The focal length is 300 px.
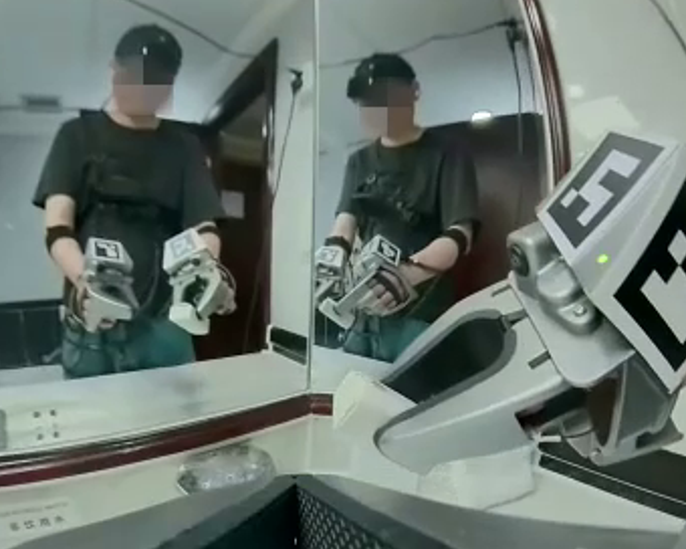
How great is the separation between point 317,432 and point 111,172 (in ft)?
2.635

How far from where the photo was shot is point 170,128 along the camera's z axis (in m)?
0.757

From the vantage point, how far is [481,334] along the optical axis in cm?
17.7

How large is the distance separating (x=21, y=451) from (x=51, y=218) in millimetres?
679

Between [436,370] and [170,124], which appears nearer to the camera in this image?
[436,370]

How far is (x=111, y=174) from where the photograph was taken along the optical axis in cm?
65.2

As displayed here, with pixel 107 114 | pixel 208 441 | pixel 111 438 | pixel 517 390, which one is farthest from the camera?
pixel 107 114

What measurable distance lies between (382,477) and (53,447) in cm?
39.3

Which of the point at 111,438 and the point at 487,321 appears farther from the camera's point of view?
the point at 111,438

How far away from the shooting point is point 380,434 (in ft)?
0.477

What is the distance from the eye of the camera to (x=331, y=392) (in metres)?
0.406

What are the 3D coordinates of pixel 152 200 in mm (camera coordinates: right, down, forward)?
(-507, -217, 725)

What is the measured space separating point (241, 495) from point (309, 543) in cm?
3.0

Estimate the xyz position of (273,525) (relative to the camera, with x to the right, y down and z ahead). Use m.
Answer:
(-0.019, 0.079, 0.074)

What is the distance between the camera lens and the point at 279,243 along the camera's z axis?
3.181 ft

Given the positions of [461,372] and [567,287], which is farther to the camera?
[461,372]

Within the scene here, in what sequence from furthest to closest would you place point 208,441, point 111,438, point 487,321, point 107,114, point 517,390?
point 107,114
point 208,441
point 111,438
point 487,321
point 517,390

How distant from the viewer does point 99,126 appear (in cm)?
62.9

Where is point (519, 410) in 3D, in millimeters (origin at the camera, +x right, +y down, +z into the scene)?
(73, 52, 109)

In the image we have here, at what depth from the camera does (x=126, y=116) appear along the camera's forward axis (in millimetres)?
672

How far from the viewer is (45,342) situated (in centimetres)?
152.7

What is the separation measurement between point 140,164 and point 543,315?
35.63 inches

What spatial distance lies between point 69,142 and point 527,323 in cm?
99.3
